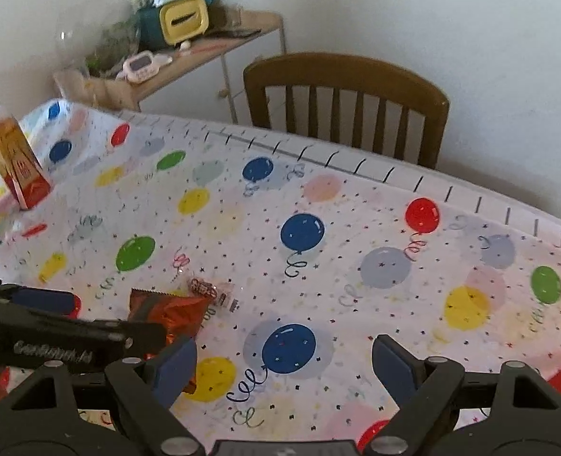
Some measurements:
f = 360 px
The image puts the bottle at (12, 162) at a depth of 41.7 cm.
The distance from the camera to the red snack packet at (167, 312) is 25.3 cm.
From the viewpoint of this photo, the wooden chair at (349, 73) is 66.9 cm away.
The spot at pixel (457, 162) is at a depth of 101.7 cm.
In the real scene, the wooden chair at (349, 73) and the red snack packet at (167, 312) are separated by 60.4 cm, point to point.
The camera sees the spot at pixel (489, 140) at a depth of 90.7 cm.
